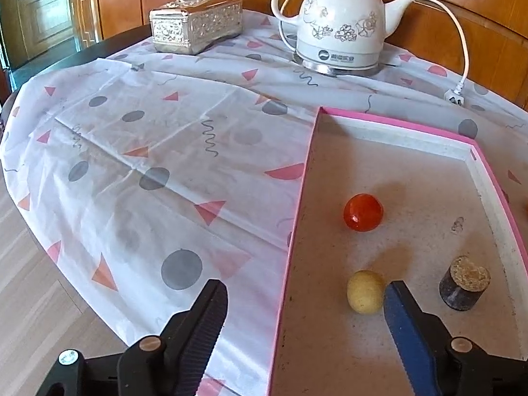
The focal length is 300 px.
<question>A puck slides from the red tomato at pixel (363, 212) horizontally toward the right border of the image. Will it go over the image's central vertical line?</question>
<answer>no</answer>
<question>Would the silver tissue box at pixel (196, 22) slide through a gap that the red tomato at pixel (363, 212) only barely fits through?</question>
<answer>no</answer>
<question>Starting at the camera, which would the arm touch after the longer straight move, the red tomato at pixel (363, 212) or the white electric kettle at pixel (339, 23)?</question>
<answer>the white electric kettle</answer>
